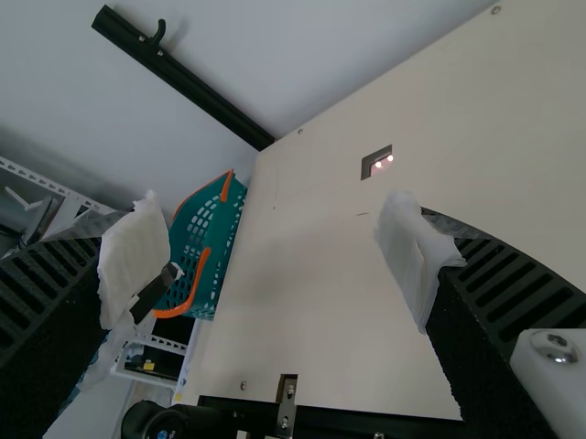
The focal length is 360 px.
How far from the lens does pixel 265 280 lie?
0.68 m

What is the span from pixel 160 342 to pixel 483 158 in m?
1.29

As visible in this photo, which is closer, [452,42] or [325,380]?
[325,380]

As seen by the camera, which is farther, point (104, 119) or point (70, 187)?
point (70, 187)

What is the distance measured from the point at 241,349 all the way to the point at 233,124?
1.775 feet

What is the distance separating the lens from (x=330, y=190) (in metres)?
0.67

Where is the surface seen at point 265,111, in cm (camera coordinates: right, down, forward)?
(-7.3, -27.3, 90.5)

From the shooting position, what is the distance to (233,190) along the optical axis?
2.904ft

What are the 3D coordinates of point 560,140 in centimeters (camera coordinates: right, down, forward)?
(29.8, -8.8, 39.6)

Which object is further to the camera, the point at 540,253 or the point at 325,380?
the point at 325,380

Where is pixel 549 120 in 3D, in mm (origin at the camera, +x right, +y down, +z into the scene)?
(299, -116, 416)

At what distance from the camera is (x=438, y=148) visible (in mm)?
521

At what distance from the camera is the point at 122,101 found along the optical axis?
37.64 inches

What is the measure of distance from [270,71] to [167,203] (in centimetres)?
76.4

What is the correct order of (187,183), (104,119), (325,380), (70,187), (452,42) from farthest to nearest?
(70,187), (187,183), (104,119), (452,42), (325,380)

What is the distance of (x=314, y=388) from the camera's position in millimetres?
487

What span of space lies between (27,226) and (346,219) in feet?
3.89

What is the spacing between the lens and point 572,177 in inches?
14.54

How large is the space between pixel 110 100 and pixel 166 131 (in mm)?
160

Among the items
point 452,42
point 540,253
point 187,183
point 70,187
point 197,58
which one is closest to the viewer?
point 540,253

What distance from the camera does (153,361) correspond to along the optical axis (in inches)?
56.28

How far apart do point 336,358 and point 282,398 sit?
112 mm

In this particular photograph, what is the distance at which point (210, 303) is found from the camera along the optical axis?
796 mm
